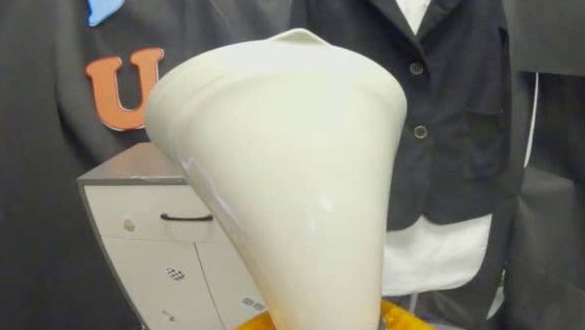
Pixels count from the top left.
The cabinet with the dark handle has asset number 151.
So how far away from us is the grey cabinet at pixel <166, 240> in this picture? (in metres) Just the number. 0.635
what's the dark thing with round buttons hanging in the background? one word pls Jacket
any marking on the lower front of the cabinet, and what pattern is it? Yes, there's a small black and white checkered mark on it.
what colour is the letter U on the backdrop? The letter U is orange.
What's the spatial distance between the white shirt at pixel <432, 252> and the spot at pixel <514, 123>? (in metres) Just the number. 0.745
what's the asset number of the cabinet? Asset number 151
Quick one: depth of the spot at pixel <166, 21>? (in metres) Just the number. 0.887
